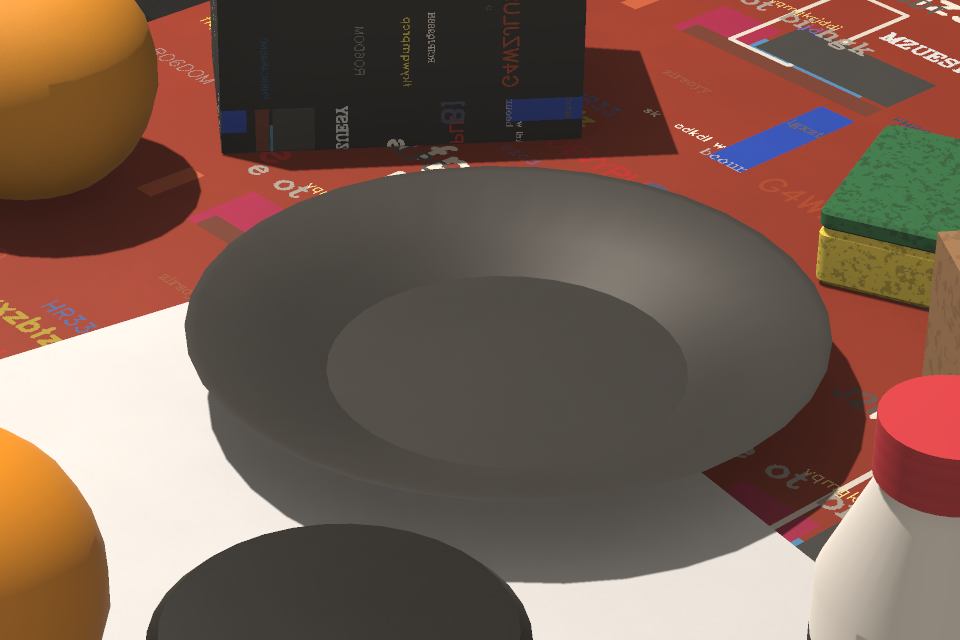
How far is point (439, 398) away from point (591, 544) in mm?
72

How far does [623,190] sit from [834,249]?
64 mm

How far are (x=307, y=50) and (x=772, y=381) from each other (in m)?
0.20

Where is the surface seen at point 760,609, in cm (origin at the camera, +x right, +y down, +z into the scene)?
(6.8, 7.0, 72.9)

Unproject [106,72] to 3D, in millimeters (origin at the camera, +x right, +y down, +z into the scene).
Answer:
(-108, -72, 866)

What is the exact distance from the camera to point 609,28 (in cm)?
101.0

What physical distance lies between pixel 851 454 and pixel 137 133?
0.24 m

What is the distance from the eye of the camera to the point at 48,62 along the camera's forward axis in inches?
33.72

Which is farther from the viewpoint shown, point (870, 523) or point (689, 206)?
point (689, 206)

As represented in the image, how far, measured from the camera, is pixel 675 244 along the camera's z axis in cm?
85.4

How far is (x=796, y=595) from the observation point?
0.73 meters

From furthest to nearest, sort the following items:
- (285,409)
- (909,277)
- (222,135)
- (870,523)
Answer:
(222,135)
(909,277)
(285,409)
(870,523)

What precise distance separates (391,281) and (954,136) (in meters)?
0.21

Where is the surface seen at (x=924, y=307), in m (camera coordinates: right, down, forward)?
(0.127, -0.004, 0.856)

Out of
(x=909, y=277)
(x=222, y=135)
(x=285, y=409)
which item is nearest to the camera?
(x=285, y=409)

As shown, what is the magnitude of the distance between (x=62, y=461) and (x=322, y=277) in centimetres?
10.2

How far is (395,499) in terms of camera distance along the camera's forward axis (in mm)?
767

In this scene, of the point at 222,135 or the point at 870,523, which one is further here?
the point at 222,135

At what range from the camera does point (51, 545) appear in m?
0.64

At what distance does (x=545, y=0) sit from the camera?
0.91 m

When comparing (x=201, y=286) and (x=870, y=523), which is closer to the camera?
(x=870, y=523)

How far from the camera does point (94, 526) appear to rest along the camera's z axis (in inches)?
26.18

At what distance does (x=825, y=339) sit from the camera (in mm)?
800
